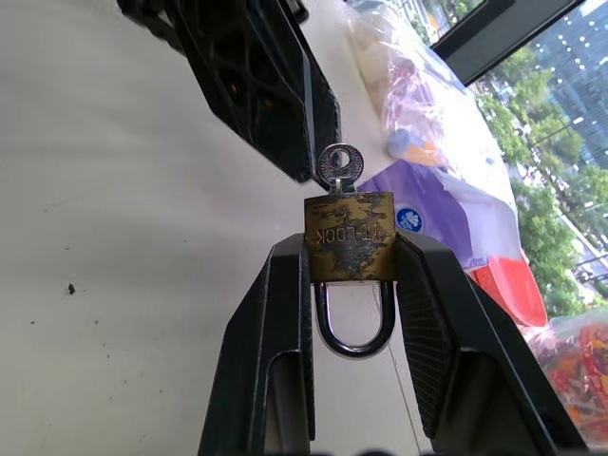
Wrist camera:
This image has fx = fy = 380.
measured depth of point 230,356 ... 62 millimetres.
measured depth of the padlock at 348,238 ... 94 millimetres.
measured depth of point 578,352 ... 338 millimetres.
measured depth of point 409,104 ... 391 millimetres.
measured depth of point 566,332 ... 350 millimetres.
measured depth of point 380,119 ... 403 millimetres.
